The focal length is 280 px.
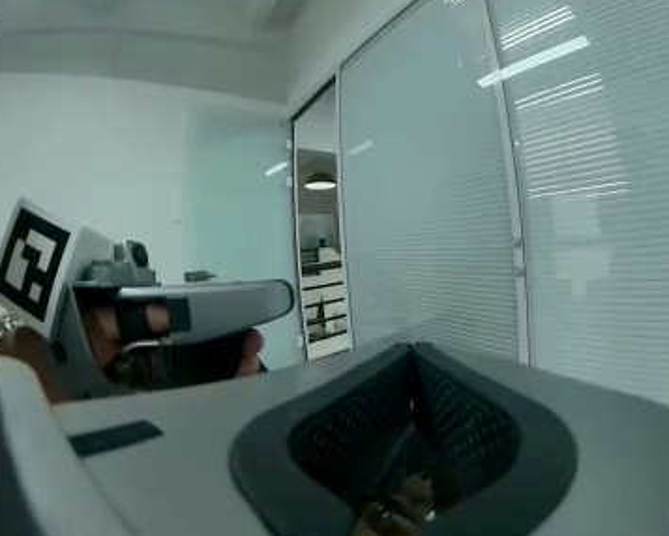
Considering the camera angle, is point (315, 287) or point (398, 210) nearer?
point (398, 210)

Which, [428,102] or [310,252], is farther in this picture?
[310,252]

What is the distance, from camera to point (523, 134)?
66.6cm

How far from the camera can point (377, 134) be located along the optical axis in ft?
4.405

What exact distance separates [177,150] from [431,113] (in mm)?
1995

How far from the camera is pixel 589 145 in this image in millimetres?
498

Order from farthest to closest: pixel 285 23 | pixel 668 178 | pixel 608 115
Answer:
1. pixel 285 23
2. pixel 608 115
3. pixel 668 178

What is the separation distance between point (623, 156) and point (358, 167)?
4.200ft

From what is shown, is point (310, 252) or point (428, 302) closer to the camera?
point (428, 302)

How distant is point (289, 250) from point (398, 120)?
1604 millimetres

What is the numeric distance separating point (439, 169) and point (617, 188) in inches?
25.99

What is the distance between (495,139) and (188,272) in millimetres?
2203

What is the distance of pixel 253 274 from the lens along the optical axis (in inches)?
95.10

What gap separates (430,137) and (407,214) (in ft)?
1.163

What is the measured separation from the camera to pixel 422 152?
108.0cm

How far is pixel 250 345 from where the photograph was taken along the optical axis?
205 mm

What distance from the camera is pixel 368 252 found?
1.516 metres

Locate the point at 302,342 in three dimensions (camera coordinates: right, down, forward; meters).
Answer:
(-0.290, 0.652, 2.622)

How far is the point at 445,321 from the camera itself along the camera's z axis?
3.572 feet

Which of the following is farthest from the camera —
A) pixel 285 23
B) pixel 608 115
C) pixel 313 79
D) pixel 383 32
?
pixel 285 23

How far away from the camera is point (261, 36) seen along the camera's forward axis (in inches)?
90.95

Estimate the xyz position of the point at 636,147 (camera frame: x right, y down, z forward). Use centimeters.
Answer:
(71.8, -26.8, 38.9)

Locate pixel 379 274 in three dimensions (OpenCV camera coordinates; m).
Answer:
(0.224, 0.036, 1.450)
